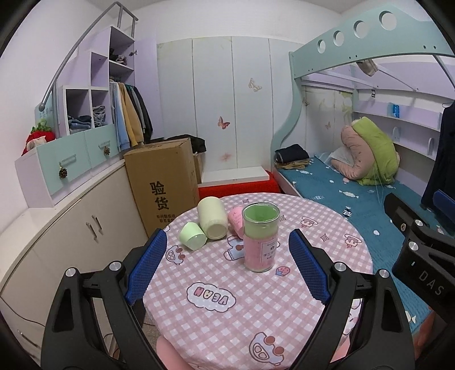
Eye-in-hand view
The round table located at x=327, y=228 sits 42.1 centimeters from the camera.
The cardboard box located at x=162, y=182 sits 113.3 centimeters from the camera.
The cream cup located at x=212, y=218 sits 42.0 centimeters from the camera.
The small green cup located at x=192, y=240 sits 38.9 centimeters from the camera.
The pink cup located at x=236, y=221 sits 42.7 centimeters from the camera.
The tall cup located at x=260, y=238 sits 28.9 centimeters from the camera.
